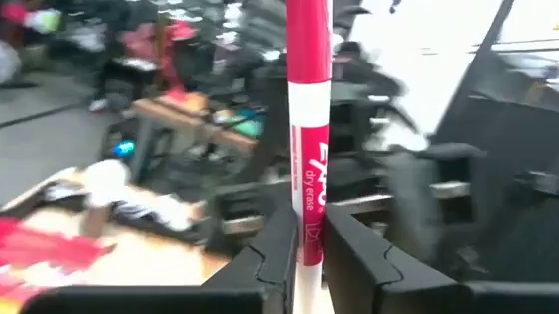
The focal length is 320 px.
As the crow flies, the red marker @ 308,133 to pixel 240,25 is 4.51 m.
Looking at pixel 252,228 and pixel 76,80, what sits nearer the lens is pixel 252,228.
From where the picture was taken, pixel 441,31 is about 3.72 m away.
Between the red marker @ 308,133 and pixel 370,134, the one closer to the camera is the red marker @ 308,133.
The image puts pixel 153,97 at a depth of 2.05 m.
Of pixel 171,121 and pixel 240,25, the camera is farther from pixel 240,25.
